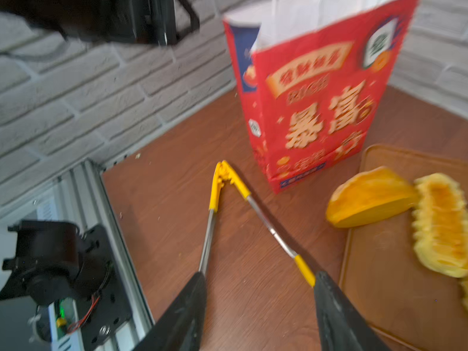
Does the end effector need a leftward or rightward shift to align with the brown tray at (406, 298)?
right
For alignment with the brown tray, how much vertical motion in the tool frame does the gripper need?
down: 0.196 metres
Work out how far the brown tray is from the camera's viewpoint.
0.289 metres
